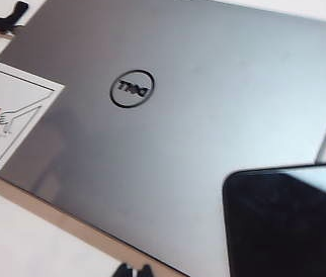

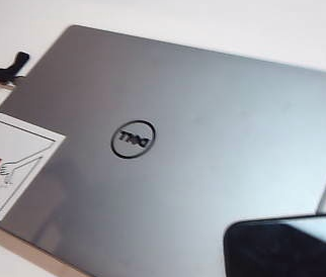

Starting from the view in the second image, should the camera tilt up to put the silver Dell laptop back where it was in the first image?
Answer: No
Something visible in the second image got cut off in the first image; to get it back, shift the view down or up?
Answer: Up
